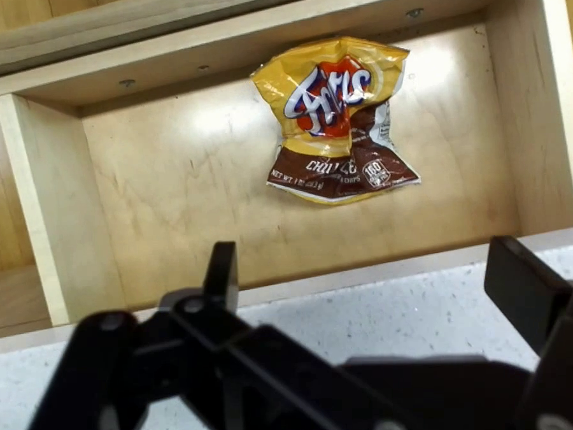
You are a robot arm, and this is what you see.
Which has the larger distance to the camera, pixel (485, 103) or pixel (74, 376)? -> It would be pixel (485, 103).
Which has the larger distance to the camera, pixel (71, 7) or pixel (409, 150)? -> It would be pixel (71, 7).
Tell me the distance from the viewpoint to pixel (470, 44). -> About 36.9 cm.
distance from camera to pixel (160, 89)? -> I'd estimate 39.2 cm.
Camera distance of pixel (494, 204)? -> That's 38.2 cm.
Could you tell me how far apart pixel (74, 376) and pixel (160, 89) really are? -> Close to 33.7 cm.
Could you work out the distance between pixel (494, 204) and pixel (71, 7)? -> Looks like 114.4 cm.
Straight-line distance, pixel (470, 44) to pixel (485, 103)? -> Best guess: 4.8 cm.
